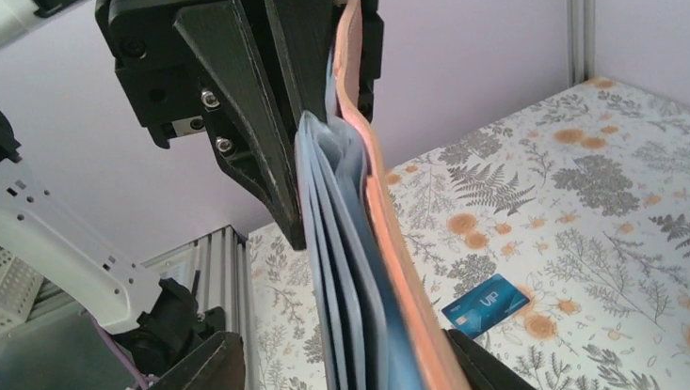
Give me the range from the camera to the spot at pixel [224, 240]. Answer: 75.3 cm
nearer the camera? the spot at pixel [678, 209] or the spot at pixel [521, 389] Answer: the spot at pixel [521, 389]
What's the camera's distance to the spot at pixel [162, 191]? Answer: 71.3 cm
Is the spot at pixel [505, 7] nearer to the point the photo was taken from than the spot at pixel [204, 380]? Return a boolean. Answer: false
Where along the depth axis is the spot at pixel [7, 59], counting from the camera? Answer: 55.7 cm
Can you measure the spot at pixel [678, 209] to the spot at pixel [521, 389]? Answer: 55.0 cm
